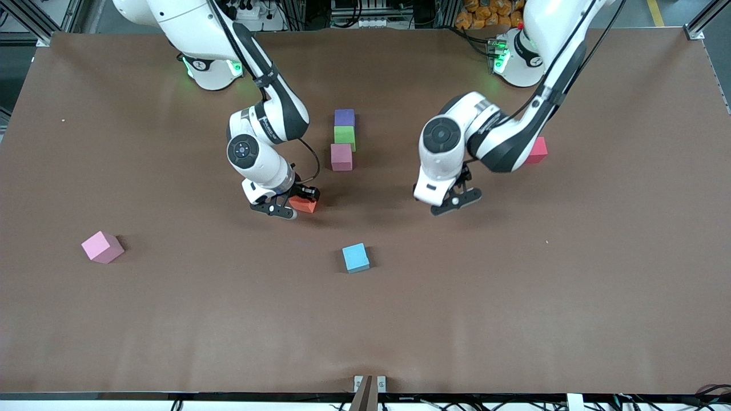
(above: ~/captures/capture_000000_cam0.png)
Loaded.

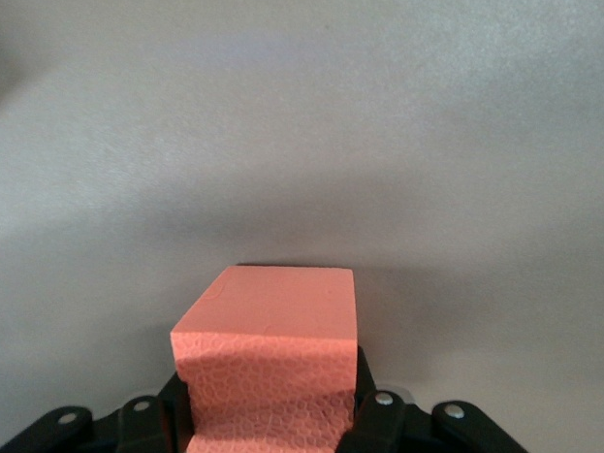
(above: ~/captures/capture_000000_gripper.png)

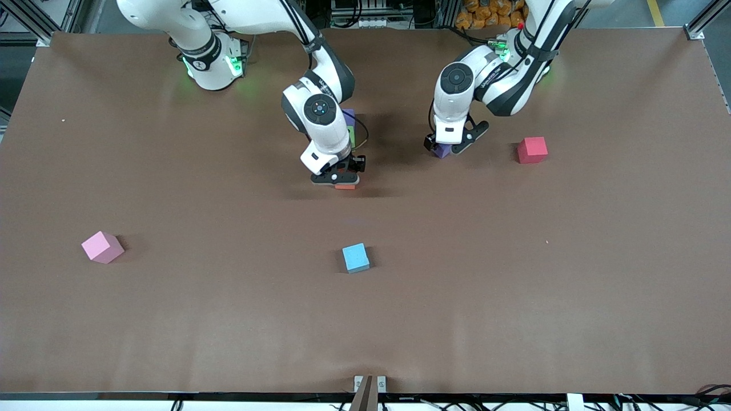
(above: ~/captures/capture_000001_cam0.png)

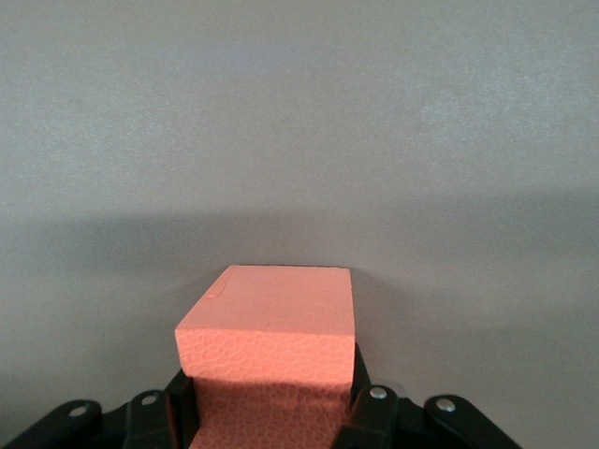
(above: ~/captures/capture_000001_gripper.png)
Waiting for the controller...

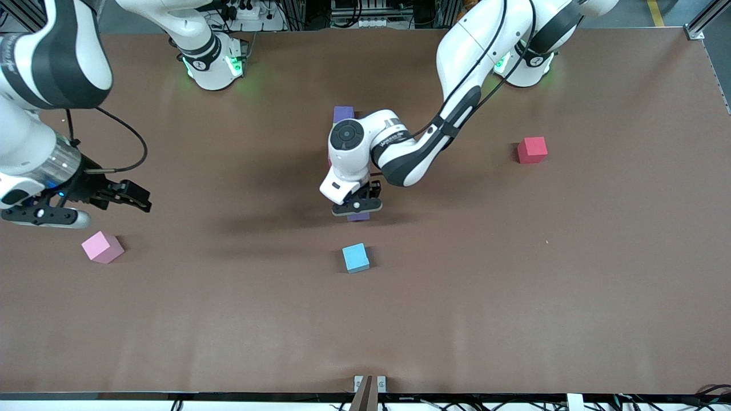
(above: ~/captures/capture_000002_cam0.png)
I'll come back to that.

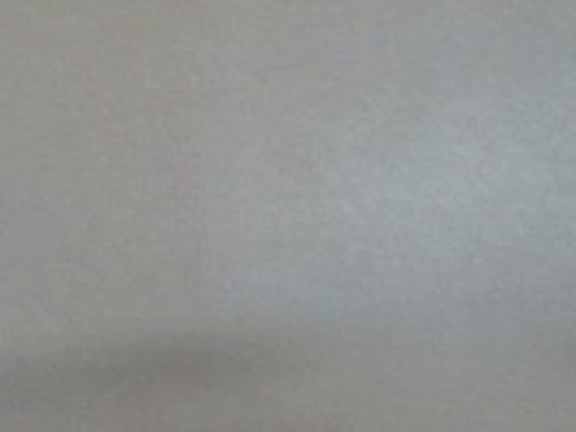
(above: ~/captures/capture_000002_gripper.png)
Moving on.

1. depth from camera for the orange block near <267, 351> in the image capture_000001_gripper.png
12.1 centimetres
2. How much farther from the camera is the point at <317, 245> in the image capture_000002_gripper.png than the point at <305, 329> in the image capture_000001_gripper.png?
38.0 centimetres
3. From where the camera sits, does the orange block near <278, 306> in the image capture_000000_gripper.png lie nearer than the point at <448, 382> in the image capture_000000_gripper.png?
yes
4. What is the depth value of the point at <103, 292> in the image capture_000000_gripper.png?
19.8 centimetres
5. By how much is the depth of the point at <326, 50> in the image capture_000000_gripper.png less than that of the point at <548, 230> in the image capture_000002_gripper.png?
34.2 centimetres
